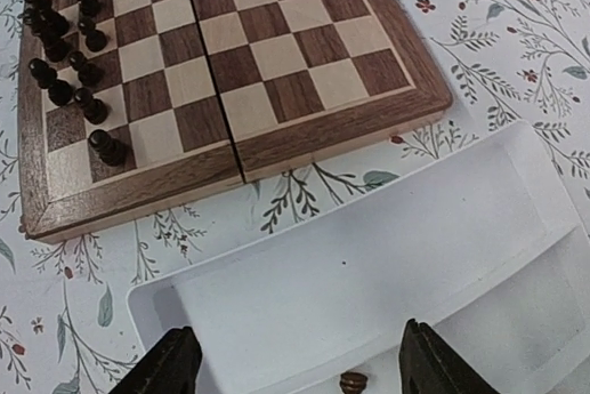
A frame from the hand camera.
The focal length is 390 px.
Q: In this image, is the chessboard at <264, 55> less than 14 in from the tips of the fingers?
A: Yes.
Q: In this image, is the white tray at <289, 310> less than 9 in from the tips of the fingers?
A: Yes.
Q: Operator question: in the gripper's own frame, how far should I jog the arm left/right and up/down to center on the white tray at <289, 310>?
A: Left: 0.1 in, then down: 3.4 in.
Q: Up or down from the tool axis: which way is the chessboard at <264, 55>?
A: Up.
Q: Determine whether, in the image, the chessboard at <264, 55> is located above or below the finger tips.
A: Above.
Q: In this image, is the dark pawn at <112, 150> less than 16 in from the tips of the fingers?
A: Yes.
